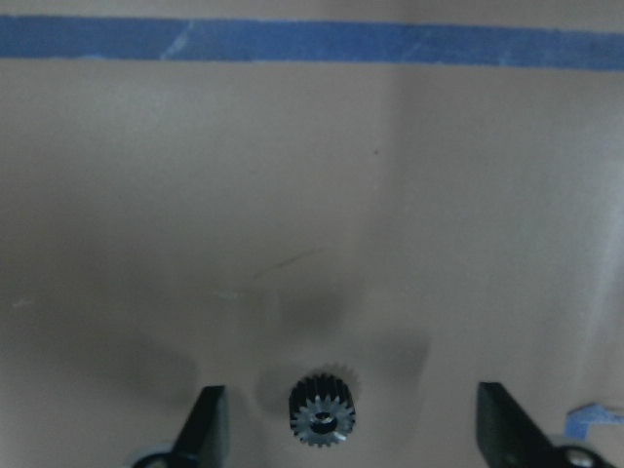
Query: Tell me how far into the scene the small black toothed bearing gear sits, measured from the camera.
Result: 0.146 m.
